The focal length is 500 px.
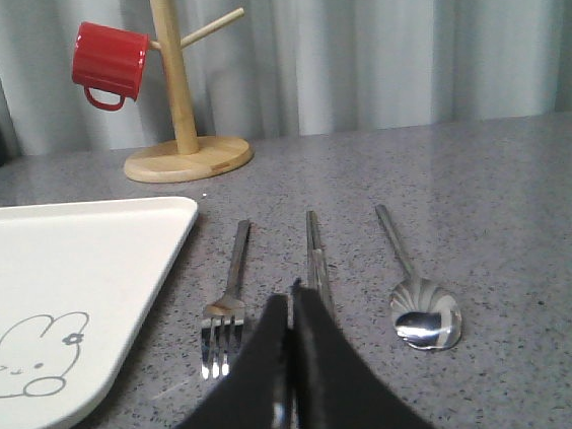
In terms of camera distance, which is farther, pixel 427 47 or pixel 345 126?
pixel 345 126

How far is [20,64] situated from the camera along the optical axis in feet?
2.104

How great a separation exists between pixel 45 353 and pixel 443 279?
0.774 feet

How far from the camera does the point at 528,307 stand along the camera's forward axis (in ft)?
0.926

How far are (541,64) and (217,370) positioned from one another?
22.45 inches

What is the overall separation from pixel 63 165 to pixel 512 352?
0.552 meters

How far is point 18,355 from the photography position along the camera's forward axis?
0.922 feet

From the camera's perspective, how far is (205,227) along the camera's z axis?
1.372ft

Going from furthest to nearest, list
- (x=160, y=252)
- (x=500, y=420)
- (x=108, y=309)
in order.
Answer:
(x=160, y=252) → (x=108, y=309) → (x=500, y=420)

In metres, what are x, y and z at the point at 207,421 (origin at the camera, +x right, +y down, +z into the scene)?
(-0.010, 0.028, 0.068)

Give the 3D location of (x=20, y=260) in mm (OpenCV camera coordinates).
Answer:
(-204, 35, 388)

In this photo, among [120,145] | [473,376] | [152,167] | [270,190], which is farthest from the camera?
[120,145]

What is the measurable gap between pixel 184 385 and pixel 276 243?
0.150 metres

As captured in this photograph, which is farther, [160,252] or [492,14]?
[492,14]

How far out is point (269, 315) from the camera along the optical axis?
101 millimetres

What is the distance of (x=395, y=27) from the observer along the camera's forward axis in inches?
23.92

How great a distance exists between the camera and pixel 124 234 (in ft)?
1.361

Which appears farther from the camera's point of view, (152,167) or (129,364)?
(152,167)

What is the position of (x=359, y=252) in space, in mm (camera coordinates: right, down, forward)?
(52, 27, 356)

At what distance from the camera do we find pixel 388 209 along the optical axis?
1.378 ft

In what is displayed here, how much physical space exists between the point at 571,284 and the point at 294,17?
446 millimetres

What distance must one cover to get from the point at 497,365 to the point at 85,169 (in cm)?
50.9

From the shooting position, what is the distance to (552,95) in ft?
2.104
